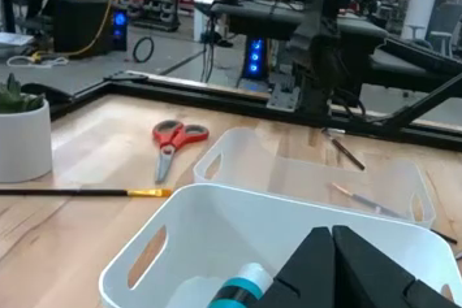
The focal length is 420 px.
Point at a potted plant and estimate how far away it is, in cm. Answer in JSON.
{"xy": [8, 113], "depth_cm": 41.5}
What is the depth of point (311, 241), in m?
0.096
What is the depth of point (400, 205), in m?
0.513
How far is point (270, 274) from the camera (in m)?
0.325
